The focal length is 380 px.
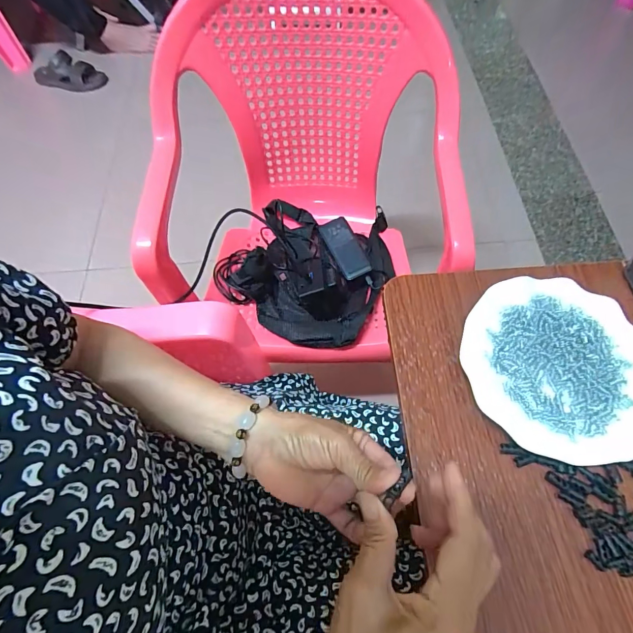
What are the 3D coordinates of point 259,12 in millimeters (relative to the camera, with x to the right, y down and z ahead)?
(-74, -415, 539)

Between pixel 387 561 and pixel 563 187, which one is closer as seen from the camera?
pixel 387 561

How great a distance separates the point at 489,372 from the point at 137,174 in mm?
1637

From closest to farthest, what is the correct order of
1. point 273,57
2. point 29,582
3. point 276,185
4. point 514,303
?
point 29,582 → point 514,303 → point 273,57 → point 276,185

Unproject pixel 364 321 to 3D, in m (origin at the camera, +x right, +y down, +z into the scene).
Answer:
(0.085, 0.010, 0.637)

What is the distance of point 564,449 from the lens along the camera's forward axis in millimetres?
315

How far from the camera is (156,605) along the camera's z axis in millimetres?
227

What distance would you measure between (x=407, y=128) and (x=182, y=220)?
1.006m

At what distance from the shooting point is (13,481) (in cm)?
19.2

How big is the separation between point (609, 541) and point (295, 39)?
70.9cm

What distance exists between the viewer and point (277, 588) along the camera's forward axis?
37.8 cm

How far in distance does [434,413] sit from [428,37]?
0.484m

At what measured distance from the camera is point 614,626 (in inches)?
10.55

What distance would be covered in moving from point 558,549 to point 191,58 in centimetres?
70.6

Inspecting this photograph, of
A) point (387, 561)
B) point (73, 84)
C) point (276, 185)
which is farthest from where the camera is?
point (73, 84)

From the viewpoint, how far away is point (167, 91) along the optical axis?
0.548 m

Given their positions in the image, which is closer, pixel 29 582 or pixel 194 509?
pixel 29 582

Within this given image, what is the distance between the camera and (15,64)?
131.8 cm

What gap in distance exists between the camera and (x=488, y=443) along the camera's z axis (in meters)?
0.340

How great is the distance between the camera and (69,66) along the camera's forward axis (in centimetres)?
130.2

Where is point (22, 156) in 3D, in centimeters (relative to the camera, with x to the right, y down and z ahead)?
(-108.7, -59.4, 150.7)

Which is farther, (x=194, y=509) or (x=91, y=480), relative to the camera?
(x=194, y=509)

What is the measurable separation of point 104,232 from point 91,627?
5.813 ft
